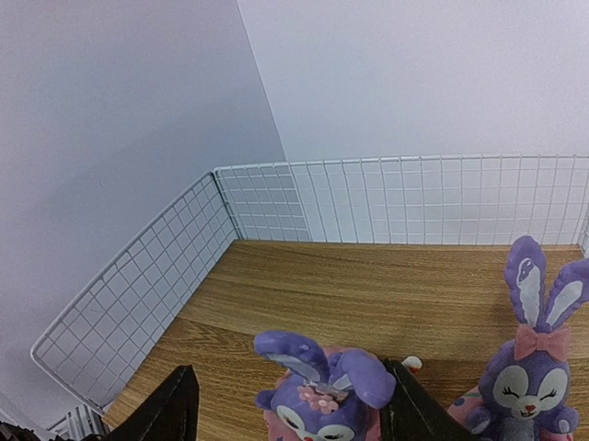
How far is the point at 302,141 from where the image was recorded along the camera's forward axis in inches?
28.05

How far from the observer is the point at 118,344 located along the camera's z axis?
0.17m

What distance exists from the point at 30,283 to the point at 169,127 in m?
0.42

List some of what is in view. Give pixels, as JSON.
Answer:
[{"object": "wire mesh", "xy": [138, 311]}]

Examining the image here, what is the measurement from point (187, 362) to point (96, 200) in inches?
18.47

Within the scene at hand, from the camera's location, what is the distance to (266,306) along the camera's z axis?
0.680 feet

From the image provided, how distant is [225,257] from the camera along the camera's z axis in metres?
0.27

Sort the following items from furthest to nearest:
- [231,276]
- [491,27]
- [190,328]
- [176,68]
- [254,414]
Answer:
1. [176,68]
2. [491,27]
3. [231,276]
4. [190,328]
5. [254,414]

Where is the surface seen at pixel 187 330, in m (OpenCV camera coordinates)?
(-0.070, 0.076, 0.204)

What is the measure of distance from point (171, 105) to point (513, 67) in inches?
23.33

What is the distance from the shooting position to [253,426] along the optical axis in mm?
136

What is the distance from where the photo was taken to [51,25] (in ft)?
1.21

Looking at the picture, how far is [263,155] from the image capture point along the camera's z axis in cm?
74.1

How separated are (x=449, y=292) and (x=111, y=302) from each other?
209 millimetres

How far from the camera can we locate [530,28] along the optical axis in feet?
0.91

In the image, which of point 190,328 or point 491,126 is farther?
point 491,126

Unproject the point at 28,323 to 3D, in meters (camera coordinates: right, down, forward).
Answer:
(-0.524, 0.209, 0.468)

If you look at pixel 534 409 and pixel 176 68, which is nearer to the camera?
pixel 534 409
